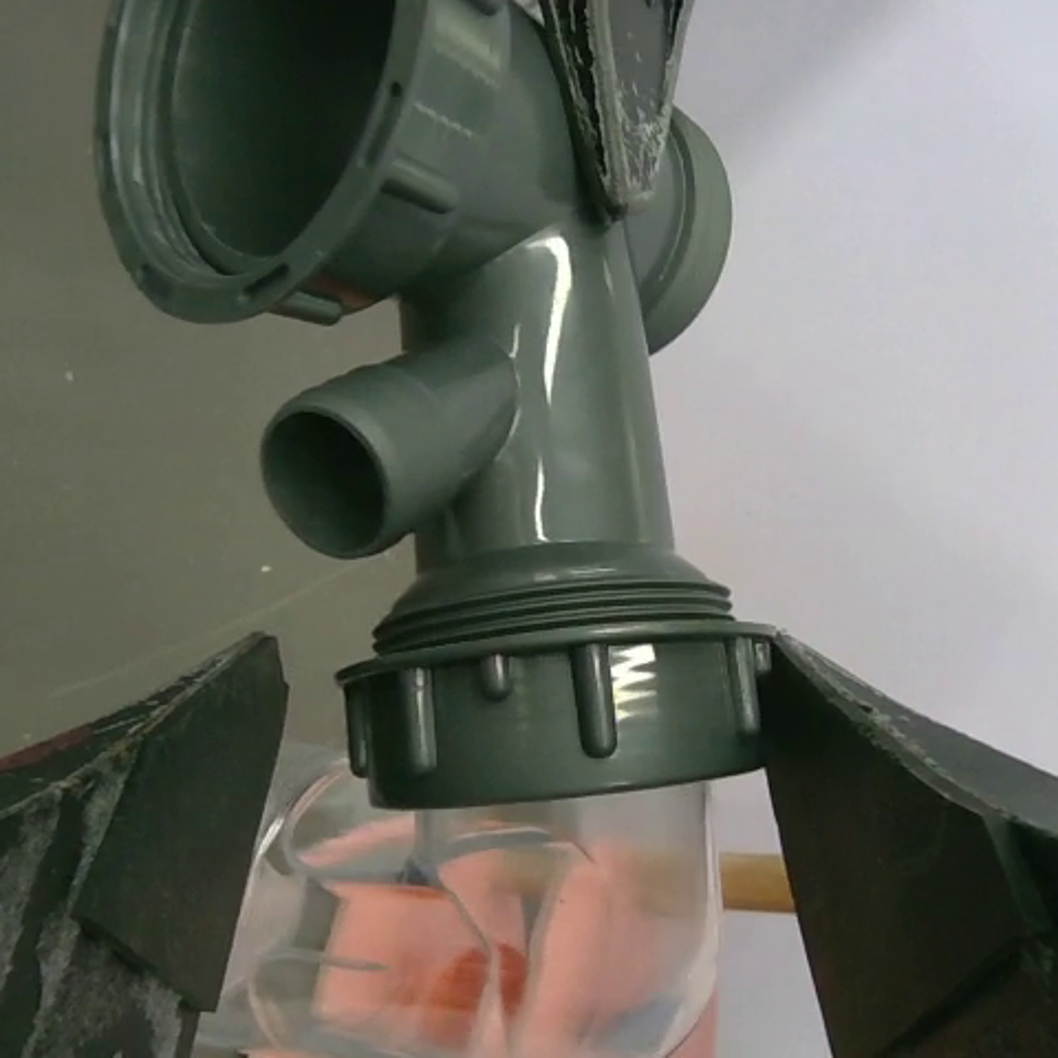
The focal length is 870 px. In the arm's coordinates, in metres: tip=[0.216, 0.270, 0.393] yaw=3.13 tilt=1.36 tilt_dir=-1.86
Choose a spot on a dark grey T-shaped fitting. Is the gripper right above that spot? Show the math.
Dark grey T-shaped fitting: pixel (314, 159)
Going straight down, the gripper lands at: (520, 653)
Gap right in the picture ≈ -0.051 m
Gap up in the picture ≈ 0.070 m
Picture right, in the arm's axes = (cos(yaw), sin(yaw)) = (cos(3.13), sin(3.13)) = (-1.000, 0.012)
Picture up, in the arm's axes = (-sin(yaw), cos(yaw)) = (-0.012, -1.000)
Move = gap right × picture right + gap up × picture up = -0.051 × (-1.000, 0.012) + 0.070 × (-0.012, -1.000) = (0.050, -0.071) m
Target = tip + move = (0.216, 0.270) + (0.050, -0.071) = (0.266, 0.199) m
Distance to move = √(0.050² + (-0.071)²) = 0.087 m
Lined up (within 0.02 m)? 0.087 ≥ 0.02, so no
